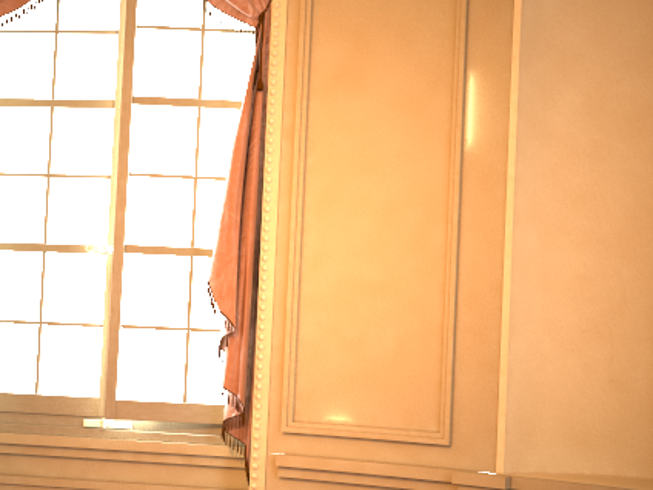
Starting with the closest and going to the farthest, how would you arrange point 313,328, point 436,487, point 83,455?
point 436,487, point 313,328, point 83,455

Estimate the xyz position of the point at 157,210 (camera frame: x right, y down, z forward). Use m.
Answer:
(-0.70, -0.14, 5.65)

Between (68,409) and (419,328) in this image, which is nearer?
(419,328)

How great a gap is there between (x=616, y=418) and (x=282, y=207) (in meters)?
1.50

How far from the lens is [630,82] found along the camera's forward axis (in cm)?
511

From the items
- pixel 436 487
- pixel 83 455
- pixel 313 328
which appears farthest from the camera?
pixel 83 455

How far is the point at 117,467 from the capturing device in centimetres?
566

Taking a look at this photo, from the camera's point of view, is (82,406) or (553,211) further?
(82,406)

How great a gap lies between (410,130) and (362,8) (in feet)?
1.74

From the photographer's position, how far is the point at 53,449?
5677 millimetres

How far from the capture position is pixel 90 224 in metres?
5.76

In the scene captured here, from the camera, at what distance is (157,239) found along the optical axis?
222 inches

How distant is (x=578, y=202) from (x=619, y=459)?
950 mm

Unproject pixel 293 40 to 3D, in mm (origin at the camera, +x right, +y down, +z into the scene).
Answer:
(-133, -806, 5423)

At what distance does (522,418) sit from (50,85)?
2473 millimetres

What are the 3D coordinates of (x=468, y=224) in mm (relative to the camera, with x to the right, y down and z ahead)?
(519, -75, 5020)

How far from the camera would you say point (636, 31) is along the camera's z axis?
512 cm

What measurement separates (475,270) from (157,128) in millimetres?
1528

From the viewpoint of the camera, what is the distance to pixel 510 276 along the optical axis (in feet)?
16.1

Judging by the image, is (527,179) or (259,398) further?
(259,398)

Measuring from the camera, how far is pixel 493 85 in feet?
16.5

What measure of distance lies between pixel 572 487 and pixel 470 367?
589 millimetres

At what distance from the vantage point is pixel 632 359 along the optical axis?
502 cm
